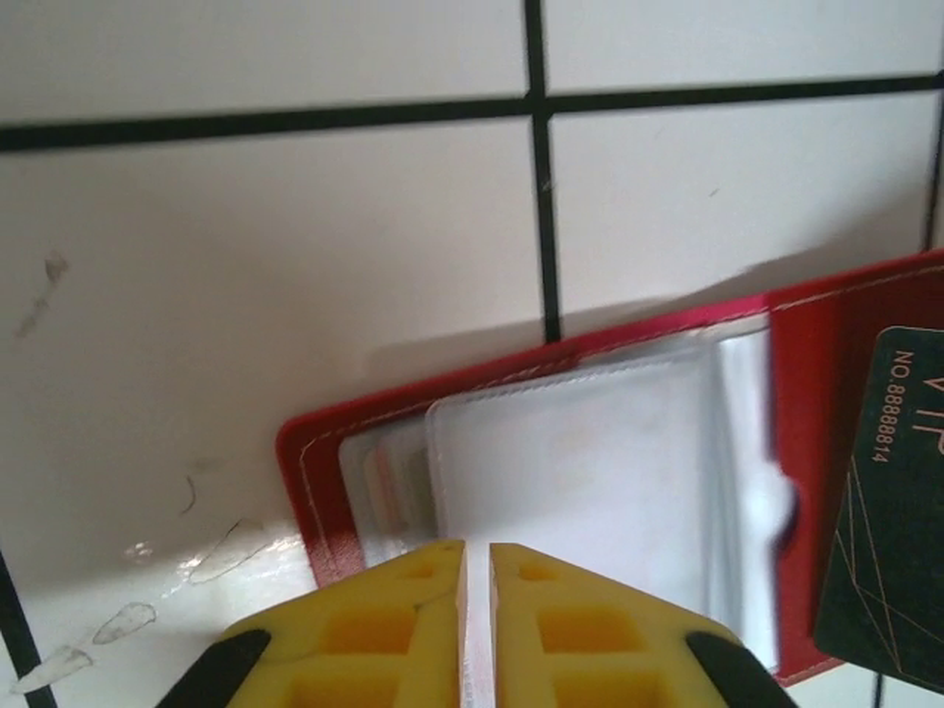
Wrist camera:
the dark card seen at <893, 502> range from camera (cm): 12.4
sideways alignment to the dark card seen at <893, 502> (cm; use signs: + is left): -9.0
